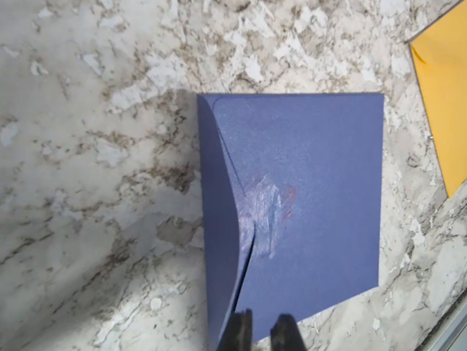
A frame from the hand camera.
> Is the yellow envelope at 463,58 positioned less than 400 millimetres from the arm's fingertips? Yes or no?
Yes.
